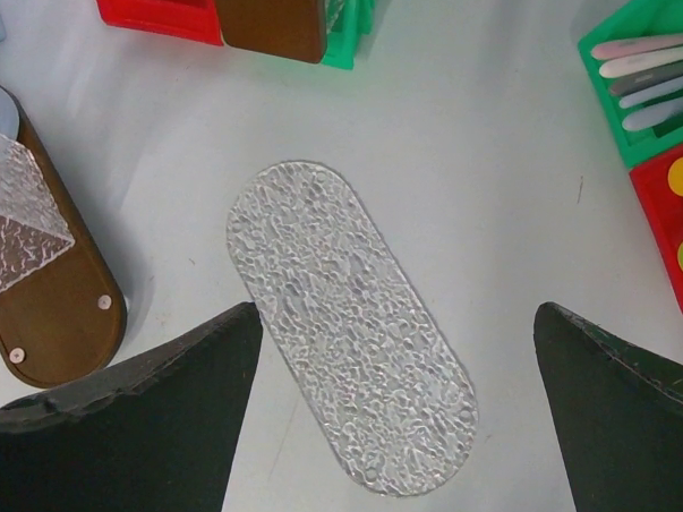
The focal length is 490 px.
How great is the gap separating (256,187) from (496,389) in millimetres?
264

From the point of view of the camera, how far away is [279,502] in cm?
38.0

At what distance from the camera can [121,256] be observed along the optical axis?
1.468 feet

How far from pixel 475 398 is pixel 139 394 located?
1.071ft

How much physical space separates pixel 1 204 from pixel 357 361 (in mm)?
275

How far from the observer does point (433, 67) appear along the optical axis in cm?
43.6

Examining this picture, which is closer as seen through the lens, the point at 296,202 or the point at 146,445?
the point at 146,445

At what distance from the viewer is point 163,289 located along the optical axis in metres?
0.434

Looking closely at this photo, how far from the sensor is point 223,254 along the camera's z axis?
0.431m

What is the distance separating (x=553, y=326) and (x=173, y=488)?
97 mm

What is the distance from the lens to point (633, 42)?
358 mm

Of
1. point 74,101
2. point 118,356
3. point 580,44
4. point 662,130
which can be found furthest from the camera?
point 74,101

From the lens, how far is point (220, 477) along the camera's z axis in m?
0.121

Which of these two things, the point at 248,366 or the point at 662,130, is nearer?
the point at 248,366

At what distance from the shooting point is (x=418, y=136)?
0.424 meters

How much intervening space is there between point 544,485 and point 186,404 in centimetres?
33.7

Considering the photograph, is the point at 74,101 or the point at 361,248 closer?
the point at 361,248

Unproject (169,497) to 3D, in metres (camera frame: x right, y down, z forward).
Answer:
(-0.032, 0.045, 0.095)

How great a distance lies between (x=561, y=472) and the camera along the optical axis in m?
0.347

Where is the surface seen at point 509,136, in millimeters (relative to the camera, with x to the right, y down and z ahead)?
(146, -104, 410)

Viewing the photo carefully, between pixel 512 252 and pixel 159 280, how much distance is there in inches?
11.81

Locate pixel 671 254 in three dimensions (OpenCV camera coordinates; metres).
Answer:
(0.243, -0.001, 0.333)

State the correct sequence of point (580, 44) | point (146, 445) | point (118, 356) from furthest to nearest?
point (118, 356)
point (580, 44)
point (146, 445)
